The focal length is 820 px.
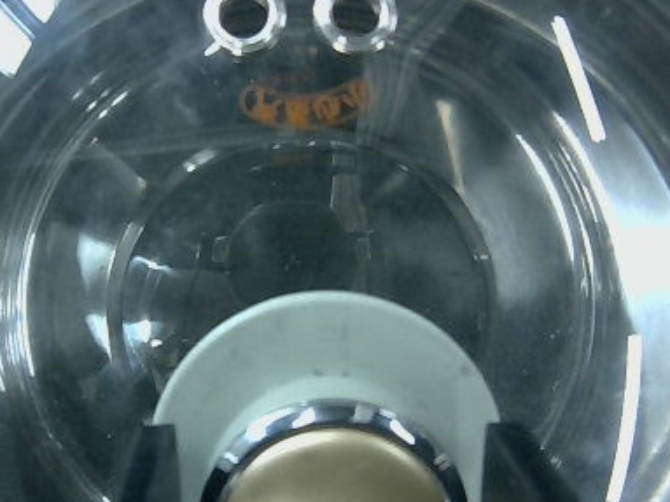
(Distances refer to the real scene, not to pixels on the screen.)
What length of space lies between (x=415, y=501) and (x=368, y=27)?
4.71 inches

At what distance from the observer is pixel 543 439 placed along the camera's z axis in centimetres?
24.2

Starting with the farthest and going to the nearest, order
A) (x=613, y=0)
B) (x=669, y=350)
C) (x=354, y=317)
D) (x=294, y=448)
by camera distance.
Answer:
(x=669, y=350)
(x=613, y=0)
(x=354, y=317)
(x=294, y=448)

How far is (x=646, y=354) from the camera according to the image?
0.218 meters

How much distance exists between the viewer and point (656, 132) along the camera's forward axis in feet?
0.644

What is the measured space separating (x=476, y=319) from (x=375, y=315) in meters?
0.103

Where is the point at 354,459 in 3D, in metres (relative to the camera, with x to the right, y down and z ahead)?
(0.003, 0.033, 0.131)

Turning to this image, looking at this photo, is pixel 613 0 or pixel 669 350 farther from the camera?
pixel 669 350

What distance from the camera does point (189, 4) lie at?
0.196 meters

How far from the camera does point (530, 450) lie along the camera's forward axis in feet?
0.465

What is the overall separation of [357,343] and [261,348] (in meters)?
0.018

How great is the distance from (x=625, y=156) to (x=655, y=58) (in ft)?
0.086

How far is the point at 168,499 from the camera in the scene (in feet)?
0.431

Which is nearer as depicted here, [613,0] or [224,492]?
[224,492]

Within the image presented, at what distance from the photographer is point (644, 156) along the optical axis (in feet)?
0.661

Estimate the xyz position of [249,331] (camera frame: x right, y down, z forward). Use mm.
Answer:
(-16, 15, 150)

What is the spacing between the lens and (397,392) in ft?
0.494

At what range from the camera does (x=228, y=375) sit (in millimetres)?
149

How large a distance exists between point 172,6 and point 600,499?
171mm

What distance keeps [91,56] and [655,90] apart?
0.131m

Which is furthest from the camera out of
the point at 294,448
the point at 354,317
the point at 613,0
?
the point at 613,0

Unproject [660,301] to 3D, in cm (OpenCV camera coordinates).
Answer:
(8.1, 1.3, 21.2)
